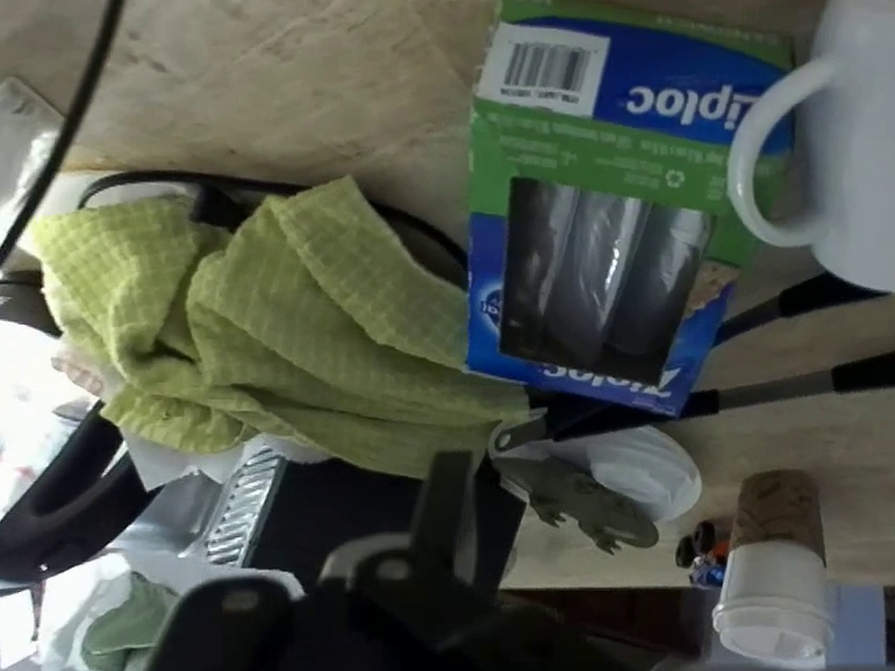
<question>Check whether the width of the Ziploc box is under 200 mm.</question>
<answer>Yes.</answer>
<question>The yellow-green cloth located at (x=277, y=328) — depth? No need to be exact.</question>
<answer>518 mm.</answer>
